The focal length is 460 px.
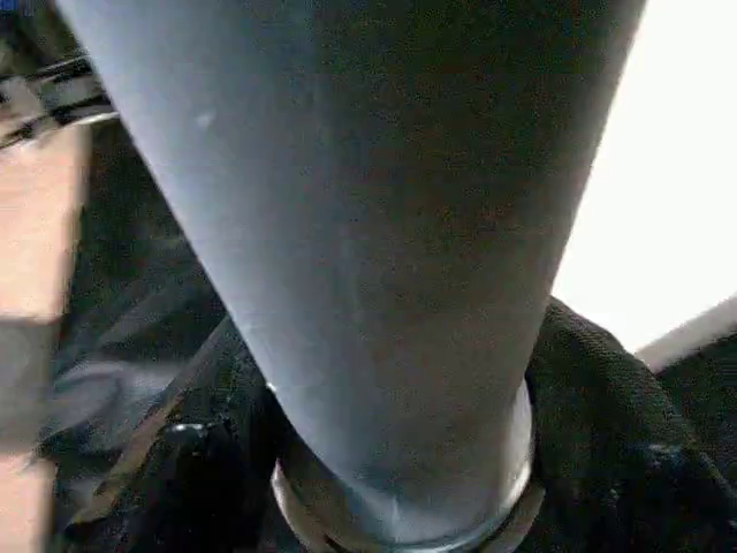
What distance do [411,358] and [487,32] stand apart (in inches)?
1.40

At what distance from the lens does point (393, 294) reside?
48 millimetres

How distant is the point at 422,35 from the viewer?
0.032 m

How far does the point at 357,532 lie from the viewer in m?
0.086

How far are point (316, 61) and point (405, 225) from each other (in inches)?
0.63

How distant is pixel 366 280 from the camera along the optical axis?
0.046m

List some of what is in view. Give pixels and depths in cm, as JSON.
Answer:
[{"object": "leg", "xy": [380, 230], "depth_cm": 4.2}]

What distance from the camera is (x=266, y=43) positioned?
0.105 ft

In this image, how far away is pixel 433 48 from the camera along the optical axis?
0.032m

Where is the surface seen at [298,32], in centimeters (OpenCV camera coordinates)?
(-0.5, -1.7, 3.2)

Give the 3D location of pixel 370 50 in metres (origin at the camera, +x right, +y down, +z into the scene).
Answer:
(0.000, -0.016, 0.032)

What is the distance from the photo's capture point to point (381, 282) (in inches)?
1.84

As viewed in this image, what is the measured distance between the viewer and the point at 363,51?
0.105 feet
